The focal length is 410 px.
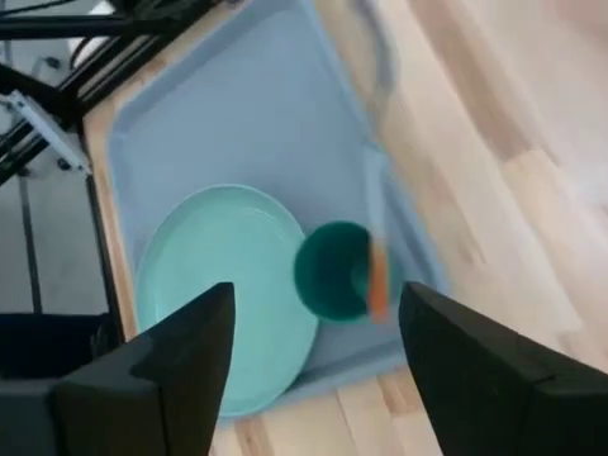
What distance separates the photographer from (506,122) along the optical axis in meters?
0.380

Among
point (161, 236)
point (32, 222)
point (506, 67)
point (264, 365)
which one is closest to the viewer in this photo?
point (506, 67)

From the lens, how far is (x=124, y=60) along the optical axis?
61.1 cm

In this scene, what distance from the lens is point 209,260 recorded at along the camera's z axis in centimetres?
49.5

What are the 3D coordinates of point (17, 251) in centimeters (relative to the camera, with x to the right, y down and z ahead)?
(-150.1, 12.3, 203.7)

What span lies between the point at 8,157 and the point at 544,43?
0.840 metres

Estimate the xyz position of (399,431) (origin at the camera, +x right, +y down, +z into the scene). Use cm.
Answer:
(8.7, 18.7, 38.1)

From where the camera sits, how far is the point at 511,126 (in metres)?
0.378

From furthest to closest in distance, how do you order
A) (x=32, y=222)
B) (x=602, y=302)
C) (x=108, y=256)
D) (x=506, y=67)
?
(x=32, y=222)
(x=108, y=256)
(x=506, y=67)
(x=602, y=302)

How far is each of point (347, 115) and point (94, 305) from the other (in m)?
1.648

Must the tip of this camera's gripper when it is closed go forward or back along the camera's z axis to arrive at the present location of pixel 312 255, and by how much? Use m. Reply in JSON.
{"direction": "forward", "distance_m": 0.239}

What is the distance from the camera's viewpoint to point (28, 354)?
2.420 feet

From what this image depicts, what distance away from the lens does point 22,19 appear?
1.607 feet

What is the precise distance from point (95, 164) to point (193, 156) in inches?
8.00

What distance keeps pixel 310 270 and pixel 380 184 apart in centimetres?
12.7

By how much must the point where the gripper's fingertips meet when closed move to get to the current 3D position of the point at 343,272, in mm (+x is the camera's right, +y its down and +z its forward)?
(35, 25, 298)

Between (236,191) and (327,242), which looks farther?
(236,191)

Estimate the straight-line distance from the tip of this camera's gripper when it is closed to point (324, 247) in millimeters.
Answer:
250

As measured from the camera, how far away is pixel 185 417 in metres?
0.068

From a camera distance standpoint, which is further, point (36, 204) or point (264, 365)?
point (36, 204)

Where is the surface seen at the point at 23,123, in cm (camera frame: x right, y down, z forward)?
(-49.3, -18.4, 68.6)

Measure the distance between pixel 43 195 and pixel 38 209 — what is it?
0.253ft

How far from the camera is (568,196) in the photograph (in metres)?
0.351

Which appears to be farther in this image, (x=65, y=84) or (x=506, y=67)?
(x=65, y=84)

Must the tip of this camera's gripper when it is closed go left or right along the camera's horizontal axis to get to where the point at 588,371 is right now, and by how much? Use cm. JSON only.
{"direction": "right", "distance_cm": 3.9}

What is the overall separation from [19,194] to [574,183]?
249.7 centimetres

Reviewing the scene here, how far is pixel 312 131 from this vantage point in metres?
0.464
